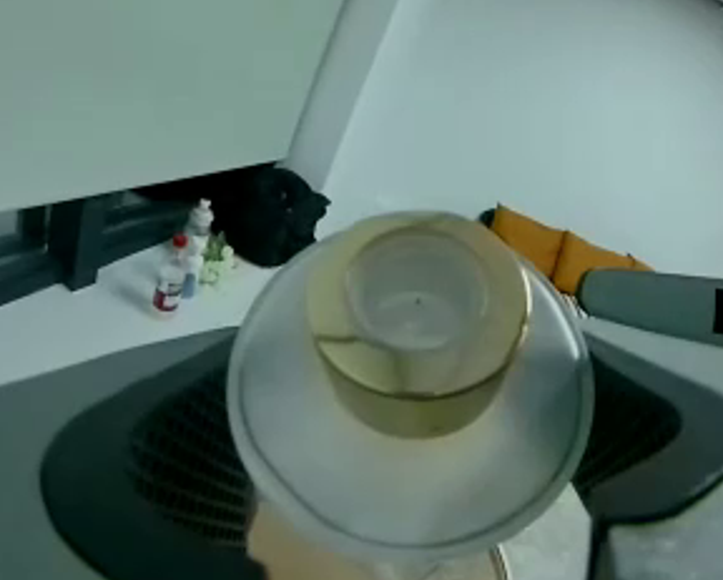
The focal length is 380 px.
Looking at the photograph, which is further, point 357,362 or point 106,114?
point 106,114

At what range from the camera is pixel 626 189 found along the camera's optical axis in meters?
2.248

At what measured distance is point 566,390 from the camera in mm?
89

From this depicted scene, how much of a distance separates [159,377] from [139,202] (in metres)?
1.444

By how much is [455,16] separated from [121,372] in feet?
8.848

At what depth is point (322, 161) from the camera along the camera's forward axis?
1570mm

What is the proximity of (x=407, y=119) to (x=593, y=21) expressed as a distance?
1.505 m

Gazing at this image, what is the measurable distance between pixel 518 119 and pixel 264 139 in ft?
5.827

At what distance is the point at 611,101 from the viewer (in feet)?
6.604

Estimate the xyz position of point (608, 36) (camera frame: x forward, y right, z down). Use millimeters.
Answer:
(1818, 1691, -1596)

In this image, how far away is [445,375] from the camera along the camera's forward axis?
79mm

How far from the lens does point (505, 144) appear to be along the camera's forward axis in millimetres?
2300

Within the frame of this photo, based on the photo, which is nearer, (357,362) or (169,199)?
(357,362)

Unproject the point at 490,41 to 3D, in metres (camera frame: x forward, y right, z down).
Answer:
(2.018, 0.853, -1.596)

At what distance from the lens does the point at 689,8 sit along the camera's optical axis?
157.0 cm

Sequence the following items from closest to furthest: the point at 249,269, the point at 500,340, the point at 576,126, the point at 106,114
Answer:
the point at 500,340 < the point at 106,114 < the point at 249,269 < the point at 576,126

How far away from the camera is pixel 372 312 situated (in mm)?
83

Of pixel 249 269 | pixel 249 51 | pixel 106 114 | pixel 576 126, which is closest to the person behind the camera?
pixel 106 114

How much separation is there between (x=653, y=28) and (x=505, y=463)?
10.131 ft

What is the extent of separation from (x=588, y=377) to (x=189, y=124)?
40.90 inches

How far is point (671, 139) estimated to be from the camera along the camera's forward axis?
2.022m

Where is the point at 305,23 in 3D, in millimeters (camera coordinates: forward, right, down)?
(1083, -224, -892)

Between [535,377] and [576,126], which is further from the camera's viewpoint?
[576,126]
